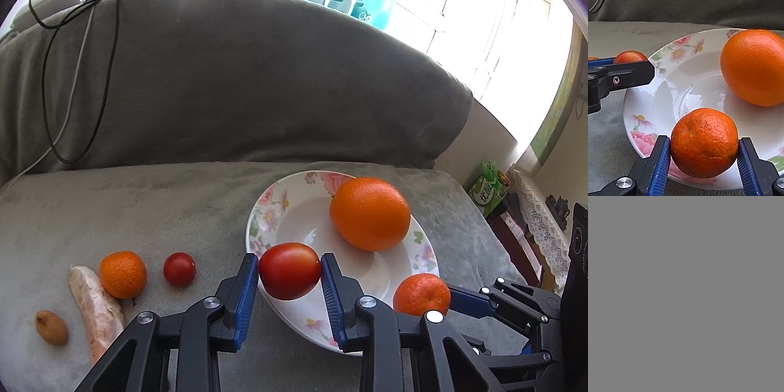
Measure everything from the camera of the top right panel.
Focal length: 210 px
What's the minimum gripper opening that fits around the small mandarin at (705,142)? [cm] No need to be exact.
To fit around the small mandarin at (705,142), the fingers should spread 4 centimetres.
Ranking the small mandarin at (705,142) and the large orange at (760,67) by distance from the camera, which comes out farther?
Out of the small mandarin at (705,142) and the large orange at (760,67), the one further from the camera is the large orange.
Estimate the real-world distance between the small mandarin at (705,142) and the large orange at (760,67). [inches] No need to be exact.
Between the small mandarin at (705,142) and the large orange at (760,67), the distance is 3 inches.
